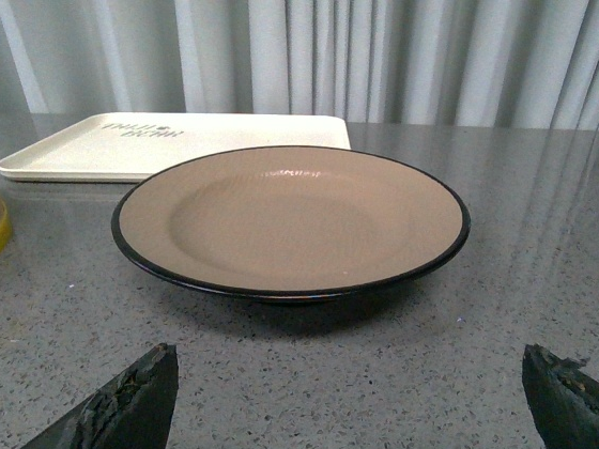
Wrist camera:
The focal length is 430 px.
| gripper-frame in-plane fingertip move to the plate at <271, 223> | left by 1.4 inches, then down by 2.6 inches |
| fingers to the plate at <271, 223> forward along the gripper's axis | 8.5 inches |
